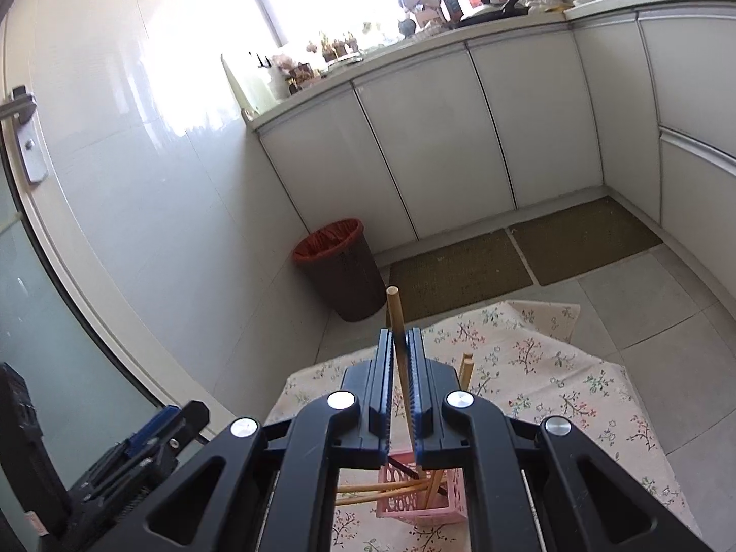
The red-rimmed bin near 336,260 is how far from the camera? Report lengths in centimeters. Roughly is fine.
It's 95 cm away.
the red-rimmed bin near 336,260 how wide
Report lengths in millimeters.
Roughly 223 mm.
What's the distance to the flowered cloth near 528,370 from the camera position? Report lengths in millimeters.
It's roughly 407 mm from the lens.
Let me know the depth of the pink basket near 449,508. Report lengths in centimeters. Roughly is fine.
Roughly 21 cm from the viewpoint.
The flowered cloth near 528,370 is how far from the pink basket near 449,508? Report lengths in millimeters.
It's about 248 mm.
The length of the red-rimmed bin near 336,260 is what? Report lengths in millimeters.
It comes to about 364 mm.
